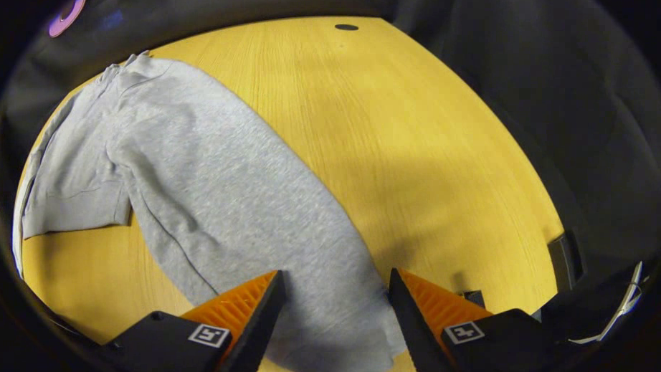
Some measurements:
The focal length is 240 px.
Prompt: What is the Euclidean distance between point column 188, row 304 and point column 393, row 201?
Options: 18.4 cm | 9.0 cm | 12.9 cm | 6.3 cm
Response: 18.4 cm

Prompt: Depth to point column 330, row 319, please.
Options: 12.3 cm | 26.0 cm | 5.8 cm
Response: 12.3 cm

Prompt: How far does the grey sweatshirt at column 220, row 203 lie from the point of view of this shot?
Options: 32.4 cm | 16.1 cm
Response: 16.1 cm

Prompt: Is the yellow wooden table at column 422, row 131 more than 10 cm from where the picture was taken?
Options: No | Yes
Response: Yes

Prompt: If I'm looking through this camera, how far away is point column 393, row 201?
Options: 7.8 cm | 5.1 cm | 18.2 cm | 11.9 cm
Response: 18.2 cm

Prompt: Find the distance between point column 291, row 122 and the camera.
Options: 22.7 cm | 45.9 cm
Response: 22.7 cm

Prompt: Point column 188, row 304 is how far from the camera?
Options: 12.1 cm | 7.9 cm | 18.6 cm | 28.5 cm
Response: 12.1 cm

